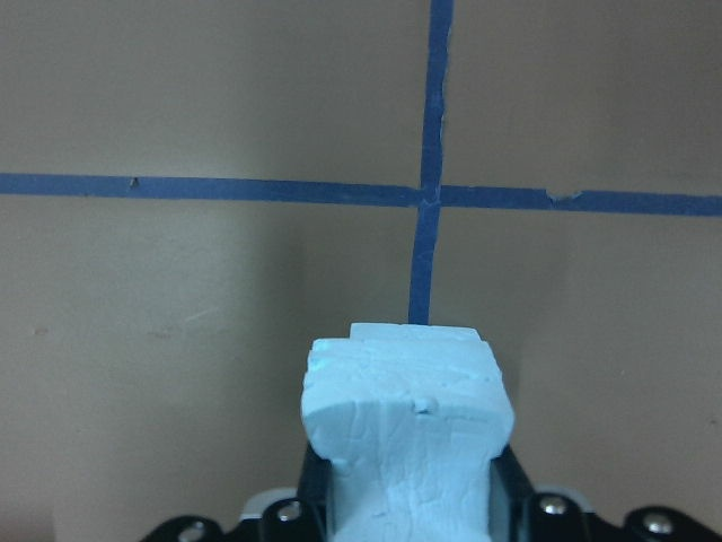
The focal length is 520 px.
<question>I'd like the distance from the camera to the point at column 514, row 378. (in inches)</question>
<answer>10.3in</answer>
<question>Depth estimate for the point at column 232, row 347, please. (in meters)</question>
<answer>0.260m</answer>
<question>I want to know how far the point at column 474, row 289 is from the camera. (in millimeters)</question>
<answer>252mm</answer>
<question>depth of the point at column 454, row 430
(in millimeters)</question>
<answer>153mm</answer>
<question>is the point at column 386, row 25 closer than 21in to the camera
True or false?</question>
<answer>True</answer>
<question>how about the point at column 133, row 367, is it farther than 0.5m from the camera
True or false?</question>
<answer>False</answer>
